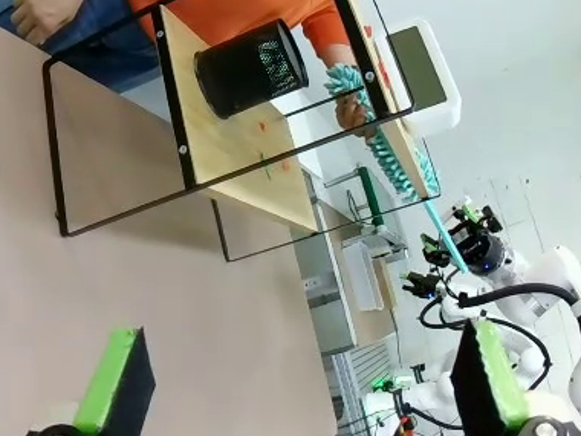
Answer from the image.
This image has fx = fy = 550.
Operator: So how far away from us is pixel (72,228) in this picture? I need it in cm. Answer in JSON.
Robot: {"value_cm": 57.9}
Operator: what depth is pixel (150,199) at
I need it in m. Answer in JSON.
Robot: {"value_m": 0.775}
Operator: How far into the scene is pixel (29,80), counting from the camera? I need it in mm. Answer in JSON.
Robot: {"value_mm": 593}
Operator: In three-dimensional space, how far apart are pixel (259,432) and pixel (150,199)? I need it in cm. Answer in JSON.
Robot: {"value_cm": 41.3}
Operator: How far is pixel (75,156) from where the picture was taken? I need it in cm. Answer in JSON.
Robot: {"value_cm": 63.1}
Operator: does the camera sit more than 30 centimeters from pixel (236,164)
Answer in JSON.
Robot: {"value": true}
